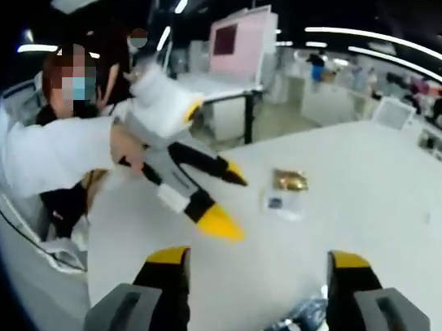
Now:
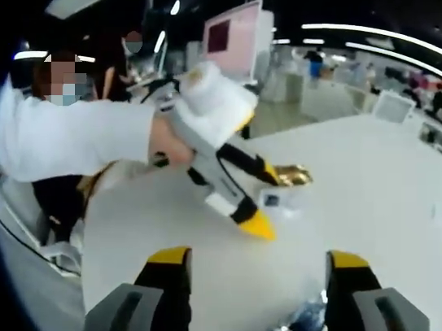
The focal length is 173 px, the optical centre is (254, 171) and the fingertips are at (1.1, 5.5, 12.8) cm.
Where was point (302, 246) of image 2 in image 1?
[303, 246]
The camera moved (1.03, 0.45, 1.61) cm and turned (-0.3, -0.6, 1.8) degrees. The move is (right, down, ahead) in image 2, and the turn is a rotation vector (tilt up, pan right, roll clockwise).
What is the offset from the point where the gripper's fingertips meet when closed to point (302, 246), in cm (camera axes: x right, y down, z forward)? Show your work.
Match in image 1: (303, 246)
Lens distortion: too large to triangulate
Estimated depth ≈ 19.6 cm
Right of the camera ≈ 5.9 cm
Down from the camera ≈ 9.4 cm
From the fingertips = (right, down, depth) − fingertips = (5.9, 9.4, 19.6) − (1.1, 5.5, 12.8) = (4.8, 3.9, 6.8) cm
Between the fingers? no
